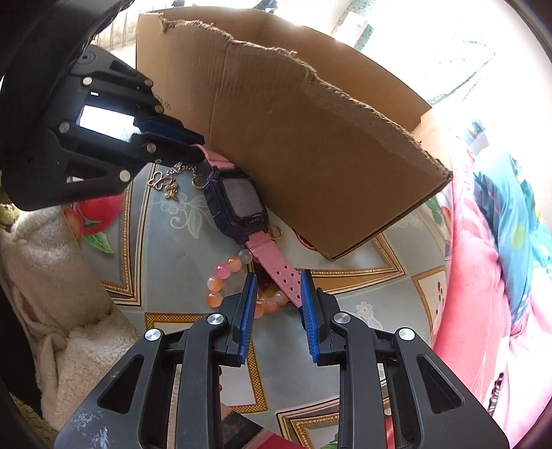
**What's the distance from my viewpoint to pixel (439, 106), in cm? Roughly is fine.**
115 centimeters.

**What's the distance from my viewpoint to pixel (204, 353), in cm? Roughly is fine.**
6 centimeters.

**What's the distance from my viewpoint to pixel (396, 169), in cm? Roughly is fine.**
9 centimeters.

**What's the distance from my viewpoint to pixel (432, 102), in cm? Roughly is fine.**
117 centimeters.

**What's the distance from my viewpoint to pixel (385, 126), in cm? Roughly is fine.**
8 centimeters.

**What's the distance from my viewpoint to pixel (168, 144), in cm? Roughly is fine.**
12 centimeters.

